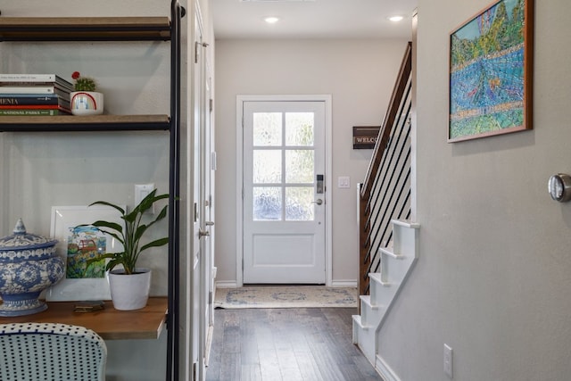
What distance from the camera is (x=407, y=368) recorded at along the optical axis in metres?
2.57

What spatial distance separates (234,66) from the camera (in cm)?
527

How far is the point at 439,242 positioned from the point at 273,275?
330cm

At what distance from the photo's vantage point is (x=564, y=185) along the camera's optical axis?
1.29 m

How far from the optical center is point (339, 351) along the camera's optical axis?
3.39 metres

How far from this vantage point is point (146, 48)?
1864 millimetres

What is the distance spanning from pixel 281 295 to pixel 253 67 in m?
2.42

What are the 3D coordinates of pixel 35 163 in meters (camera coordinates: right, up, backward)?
(-0.94, 0.10, -1.85)

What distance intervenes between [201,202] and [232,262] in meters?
2.64

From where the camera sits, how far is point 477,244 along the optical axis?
1843mm

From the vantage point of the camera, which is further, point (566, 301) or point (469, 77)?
point (469, 77)

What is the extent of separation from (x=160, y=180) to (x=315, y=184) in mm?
3519

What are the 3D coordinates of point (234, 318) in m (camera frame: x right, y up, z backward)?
(-0.44, -1.09, -4.21)

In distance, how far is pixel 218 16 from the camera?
4.52 m

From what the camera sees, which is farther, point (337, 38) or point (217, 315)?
point (337, 38)

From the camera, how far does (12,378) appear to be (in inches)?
50.5

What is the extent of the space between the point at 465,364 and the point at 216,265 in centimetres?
362

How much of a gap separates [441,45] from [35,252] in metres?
1.84

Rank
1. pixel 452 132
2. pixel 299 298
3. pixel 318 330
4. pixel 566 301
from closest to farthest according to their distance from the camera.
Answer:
pixel 566 301 → pixel 452 132 → pixel 318 330 → pixel 299 298

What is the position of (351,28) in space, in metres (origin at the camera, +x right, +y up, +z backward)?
(0.67, 1.63, -4.98)

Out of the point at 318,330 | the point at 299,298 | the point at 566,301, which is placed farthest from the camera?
the point at 299,298

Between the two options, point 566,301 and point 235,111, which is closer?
point 566,301

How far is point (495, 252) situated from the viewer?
171 centimetres
